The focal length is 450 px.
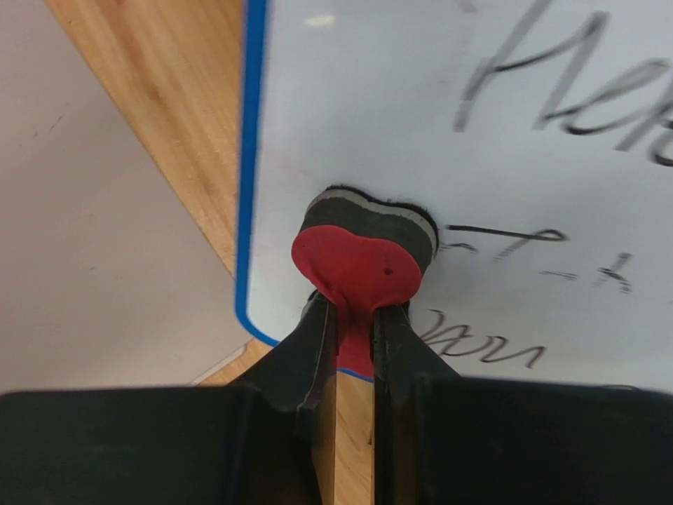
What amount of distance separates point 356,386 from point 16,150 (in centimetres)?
20.9

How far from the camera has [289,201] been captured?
0.460 ft

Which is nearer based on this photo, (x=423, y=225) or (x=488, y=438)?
(x=488, y=438)

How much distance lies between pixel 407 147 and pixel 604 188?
0.05 m

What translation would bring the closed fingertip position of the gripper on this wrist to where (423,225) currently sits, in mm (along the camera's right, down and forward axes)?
(20, -24, -23)

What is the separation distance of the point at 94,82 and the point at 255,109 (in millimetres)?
158

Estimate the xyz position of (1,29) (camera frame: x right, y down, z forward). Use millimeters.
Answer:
(-172, -115, 236)

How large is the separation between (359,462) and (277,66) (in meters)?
0.19

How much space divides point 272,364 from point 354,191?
0.06 m

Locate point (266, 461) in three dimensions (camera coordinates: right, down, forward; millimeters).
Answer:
(-8, 24, 51)

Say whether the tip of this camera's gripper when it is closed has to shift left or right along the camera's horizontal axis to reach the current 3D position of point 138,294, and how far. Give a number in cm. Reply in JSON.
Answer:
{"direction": "left", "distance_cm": 10.3}

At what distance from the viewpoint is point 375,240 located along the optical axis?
11.9 centimetres

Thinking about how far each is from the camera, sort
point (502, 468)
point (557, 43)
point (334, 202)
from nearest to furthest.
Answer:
point (502, 468) < point (557, 43) < point (334, 202)

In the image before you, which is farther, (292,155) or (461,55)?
(292,155)

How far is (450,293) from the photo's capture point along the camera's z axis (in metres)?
0.15

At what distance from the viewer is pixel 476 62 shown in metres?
0.10

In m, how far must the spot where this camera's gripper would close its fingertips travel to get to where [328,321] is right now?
0.03

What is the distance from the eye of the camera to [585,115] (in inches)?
3.90

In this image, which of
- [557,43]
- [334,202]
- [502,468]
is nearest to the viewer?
[502,468]

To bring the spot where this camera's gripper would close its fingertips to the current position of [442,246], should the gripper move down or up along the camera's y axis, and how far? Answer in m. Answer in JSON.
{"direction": "up", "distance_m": 0.018}

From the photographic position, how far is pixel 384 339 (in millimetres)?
101

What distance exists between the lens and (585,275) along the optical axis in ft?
0.42

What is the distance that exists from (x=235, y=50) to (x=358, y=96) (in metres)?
0.15

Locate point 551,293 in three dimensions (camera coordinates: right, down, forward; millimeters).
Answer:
(67, 13, 137)

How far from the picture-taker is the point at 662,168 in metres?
0.10

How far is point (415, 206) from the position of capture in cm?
13.0
